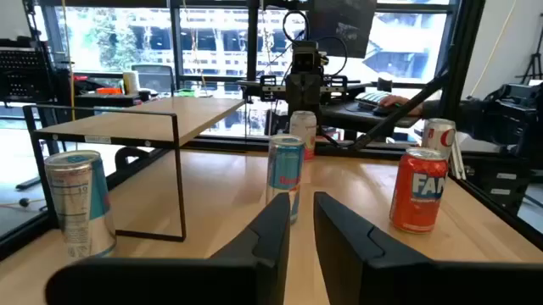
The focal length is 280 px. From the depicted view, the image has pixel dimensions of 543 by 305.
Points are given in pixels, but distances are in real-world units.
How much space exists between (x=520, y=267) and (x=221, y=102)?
0.65 m

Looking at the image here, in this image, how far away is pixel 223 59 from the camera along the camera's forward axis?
320.0 centimetres

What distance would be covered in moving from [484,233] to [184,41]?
3366 millimetres

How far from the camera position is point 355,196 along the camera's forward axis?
526 millimetres

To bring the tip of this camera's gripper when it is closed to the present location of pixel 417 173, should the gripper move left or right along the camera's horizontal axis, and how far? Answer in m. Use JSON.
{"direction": "right", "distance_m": 0.191}

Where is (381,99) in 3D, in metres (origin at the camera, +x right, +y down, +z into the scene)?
(0.437, -0.227, 1.114)

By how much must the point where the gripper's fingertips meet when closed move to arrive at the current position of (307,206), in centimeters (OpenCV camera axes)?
(5.0, 7.2, 38.0)

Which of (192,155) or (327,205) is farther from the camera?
(192,155)

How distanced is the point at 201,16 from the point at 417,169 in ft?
10.73

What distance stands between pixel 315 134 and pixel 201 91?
2854mm

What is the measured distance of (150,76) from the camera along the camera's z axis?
10.507 feet

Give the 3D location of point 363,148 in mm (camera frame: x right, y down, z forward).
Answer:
(246, -18, 754)

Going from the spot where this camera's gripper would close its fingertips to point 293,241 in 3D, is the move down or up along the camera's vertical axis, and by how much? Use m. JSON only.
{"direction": "down", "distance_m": 0.104}

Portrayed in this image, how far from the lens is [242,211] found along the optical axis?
0.47 m

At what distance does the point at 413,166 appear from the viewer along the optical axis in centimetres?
38.8

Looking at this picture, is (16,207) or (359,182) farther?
(16,207)

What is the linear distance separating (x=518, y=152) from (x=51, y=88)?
108.27 inches

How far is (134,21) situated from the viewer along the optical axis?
305.7 cm

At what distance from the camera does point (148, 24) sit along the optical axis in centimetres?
306.9

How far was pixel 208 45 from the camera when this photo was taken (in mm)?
3155

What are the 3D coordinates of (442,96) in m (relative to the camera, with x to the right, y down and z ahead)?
(0.413, -0.145, 0.668)

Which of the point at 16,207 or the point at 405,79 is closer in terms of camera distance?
the point at 16,207

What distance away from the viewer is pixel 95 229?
314 mm

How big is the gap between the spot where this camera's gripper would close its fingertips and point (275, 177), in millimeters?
285

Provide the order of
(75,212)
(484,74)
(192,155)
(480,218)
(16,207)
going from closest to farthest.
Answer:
1. (75,212)
2. (480,218)
3. (192,155)
4. (16,207)
5. (484,74)

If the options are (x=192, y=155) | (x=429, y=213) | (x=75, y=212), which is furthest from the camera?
(x=192, y=155)

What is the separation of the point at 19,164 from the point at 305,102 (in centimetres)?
342.6
